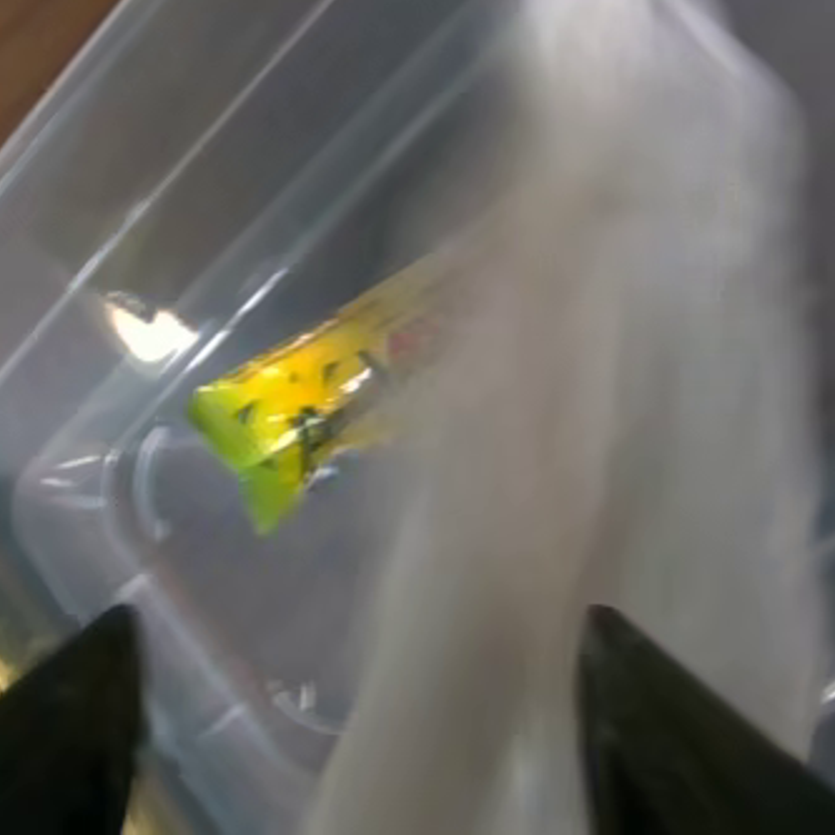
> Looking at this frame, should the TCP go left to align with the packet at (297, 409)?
Yes
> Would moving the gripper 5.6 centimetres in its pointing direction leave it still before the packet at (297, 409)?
Yes
